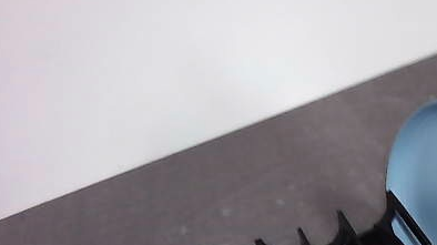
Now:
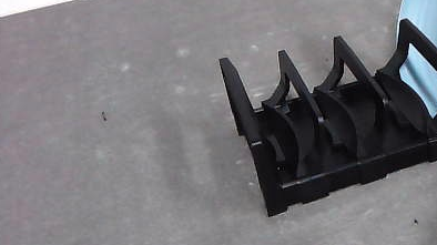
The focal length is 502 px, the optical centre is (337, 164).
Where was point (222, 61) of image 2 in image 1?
[257, 242]
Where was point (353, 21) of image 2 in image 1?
[355, 171]
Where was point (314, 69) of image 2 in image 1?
[327, 221]
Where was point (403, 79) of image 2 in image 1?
[394, 231]
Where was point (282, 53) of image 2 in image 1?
[299, 231]
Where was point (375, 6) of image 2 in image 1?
[372, 153]
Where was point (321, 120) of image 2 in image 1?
out of view
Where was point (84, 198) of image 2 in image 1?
out of view
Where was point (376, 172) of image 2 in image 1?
out of view
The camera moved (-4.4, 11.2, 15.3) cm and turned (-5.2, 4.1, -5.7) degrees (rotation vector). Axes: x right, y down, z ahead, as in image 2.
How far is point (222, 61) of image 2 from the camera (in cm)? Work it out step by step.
Match in image 1: (257, 242)
Lens distortion: small
Corrected for the turn = (257, 242) rotated by (5.2, -4.1, 5.7) degrees = (215, 187)
Parallax in y = 187 - 61 = 126 px
Pixels from centre = 187 - 164 = 23 px
Depth = (focal length × move down - pixels from centre × move ahead) / parallax = (502 × 11.2 - 23 × 15.3) / 126 = (5622.4 - 351.9) / 126 = 5270.5 / 126 = 41.8 cm
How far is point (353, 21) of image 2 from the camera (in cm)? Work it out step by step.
Match in image 1: (355, 171)
Lens distortion: small
Corrected for the turn = (355, 171) rotated by (5.2, -4.1, 5.7) degrees = (321, 125)
Parallax in y = 125 - 21 = 104 px
Pixels from centre = 125 - 164 = -39 px
Depth = (focal length × move down - pixels from centre × move ahead) / parallax = (502 × 11.2 - (-39) × 15.3) / 104 = (5622.4 - (-596.7)) / 104 = 6219.1 / 104 = 59.8 cm
